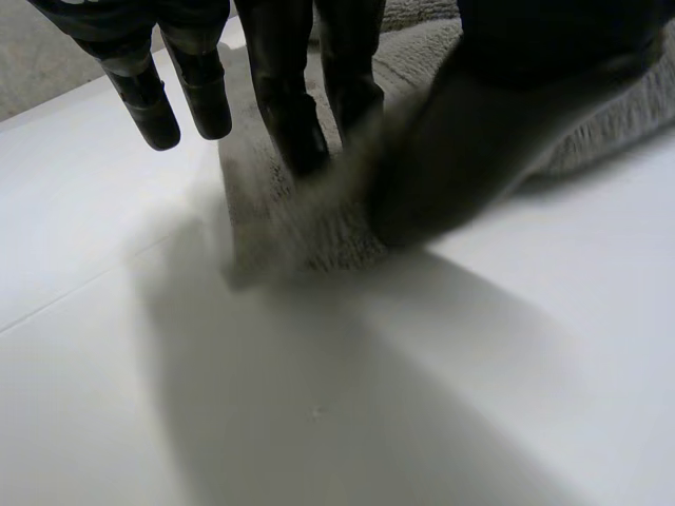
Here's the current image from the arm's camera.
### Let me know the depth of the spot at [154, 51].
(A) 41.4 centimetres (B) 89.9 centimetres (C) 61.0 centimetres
C

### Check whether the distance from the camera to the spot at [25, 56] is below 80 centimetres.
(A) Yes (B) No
A

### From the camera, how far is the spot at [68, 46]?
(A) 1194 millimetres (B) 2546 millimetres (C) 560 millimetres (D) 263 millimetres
C

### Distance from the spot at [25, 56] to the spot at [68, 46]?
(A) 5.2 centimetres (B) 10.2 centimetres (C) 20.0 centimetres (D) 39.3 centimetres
A

